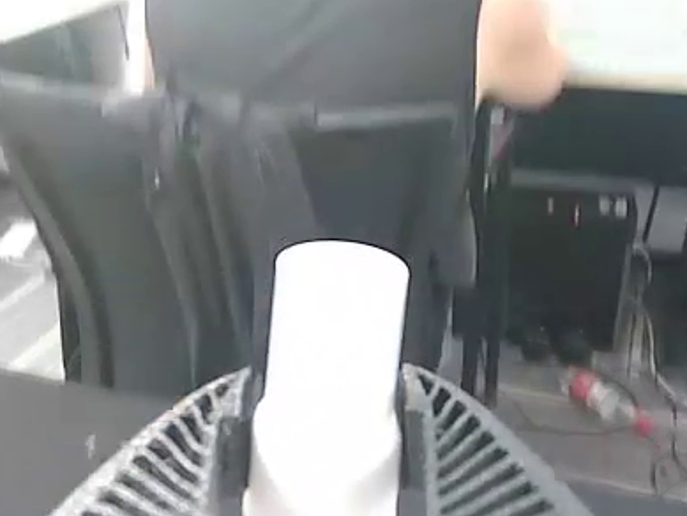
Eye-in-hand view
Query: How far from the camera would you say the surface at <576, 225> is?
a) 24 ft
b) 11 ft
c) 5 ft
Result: c
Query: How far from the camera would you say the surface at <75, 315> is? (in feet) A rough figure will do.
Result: 3 ft
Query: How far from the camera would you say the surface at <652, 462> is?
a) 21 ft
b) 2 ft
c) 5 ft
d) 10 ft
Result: c
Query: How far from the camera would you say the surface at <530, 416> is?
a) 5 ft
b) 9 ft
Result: a
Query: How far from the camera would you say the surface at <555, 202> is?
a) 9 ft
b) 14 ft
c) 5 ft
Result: c
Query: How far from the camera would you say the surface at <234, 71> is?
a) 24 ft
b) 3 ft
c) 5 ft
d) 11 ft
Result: b
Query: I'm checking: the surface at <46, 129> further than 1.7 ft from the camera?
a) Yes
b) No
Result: a
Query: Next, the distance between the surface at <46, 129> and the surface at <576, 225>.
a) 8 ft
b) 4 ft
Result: b
